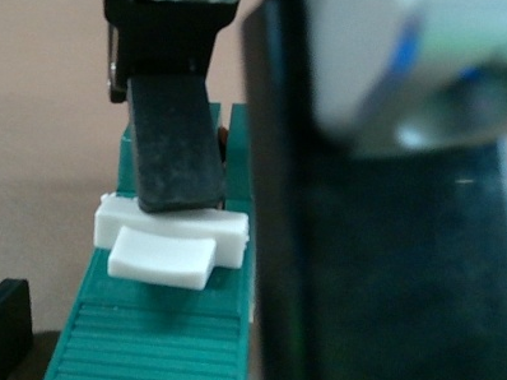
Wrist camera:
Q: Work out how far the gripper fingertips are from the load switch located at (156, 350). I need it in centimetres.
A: about 5.5cm
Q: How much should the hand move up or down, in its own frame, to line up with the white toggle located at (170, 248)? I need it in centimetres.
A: 3.6cm up
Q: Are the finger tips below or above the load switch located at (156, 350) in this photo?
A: above
